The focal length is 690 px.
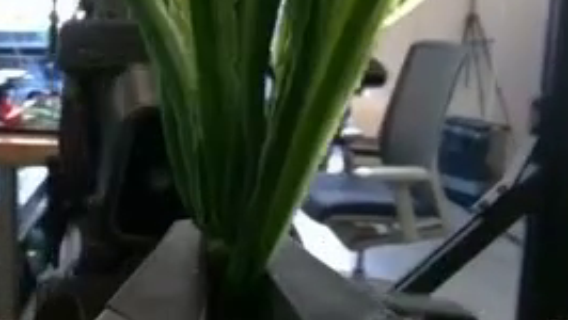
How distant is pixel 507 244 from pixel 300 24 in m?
0.62

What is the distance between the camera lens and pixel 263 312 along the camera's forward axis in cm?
8.5

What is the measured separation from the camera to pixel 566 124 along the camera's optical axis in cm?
59.2

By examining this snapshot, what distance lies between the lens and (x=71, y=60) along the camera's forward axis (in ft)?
0.84

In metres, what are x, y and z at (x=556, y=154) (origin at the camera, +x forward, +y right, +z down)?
(0.597, 0.213, -0.005)

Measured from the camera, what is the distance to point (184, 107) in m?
0.09

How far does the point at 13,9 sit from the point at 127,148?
427.8 centimetres

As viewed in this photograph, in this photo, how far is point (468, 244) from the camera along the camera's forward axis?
2.009ft

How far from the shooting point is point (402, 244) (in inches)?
105.27

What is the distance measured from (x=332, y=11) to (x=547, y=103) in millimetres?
547

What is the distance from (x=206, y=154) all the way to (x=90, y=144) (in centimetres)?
17.3

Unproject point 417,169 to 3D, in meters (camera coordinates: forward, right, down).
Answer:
(2.741, 0.485, 0.034)

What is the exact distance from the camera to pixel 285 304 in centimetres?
7.8

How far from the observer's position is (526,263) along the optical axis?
629 mm

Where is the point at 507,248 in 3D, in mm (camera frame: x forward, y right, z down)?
(674, 197, 80)

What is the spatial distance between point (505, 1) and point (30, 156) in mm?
3751

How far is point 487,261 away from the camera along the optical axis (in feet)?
2.22
